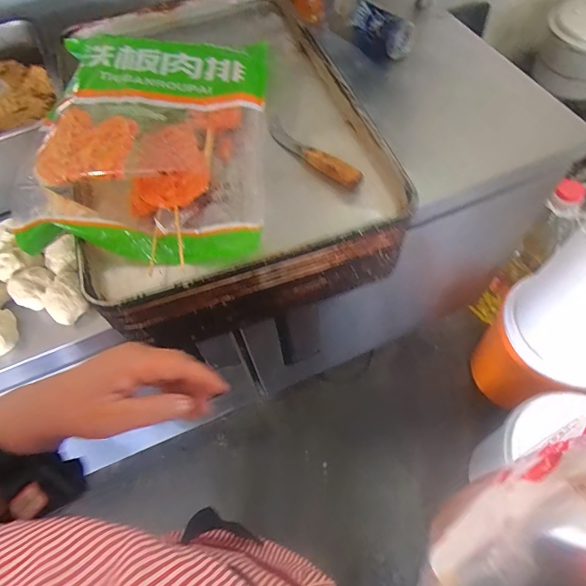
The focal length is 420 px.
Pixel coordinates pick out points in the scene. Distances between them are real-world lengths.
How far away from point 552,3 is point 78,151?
1.72m

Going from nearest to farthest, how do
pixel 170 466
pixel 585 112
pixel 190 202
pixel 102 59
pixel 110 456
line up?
pixel 190 202 < pixel 102 59 < pixel 110 456 < pixel 170 466 < pixel 585 112

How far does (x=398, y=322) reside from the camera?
117.7cm

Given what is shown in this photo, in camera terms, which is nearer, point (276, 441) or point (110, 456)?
point (110, 456)

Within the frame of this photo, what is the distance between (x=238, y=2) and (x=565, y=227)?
3.095ft

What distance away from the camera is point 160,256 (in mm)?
501

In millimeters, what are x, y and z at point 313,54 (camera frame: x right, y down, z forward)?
(35, -401, 706)

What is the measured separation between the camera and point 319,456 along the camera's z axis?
50.83 inches

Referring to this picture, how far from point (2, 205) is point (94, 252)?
1.163 ft

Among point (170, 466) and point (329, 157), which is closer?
point (329, 157)

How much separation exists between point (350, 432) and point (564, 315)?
71.8 cm

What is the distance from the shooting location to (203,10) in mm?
777

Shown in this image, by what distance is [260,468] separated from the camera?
1272mm

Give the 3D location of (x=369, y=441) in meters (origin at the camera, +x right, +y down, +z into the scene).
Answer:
(0.241, 0.470, 1.309)

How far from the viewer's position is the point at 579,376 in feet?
3.14

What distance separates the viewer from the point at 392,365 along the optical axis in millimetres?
1391

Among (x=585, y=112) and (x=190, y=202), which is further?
(x=585, y=112)

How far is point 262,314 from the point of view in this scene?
572mm

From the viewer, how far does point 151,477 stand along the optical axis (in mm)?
1194

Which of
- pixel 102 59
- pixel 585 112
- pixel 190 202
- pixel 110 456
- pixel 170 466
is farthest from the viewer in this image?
pixel 585 112

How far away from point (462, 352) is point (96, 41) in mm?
1298

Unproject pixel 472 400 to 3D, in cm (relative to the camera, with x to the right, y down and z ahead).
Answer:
(58.6, 35.2, 135.6)

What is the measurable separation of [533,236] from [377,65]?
62.2 cm
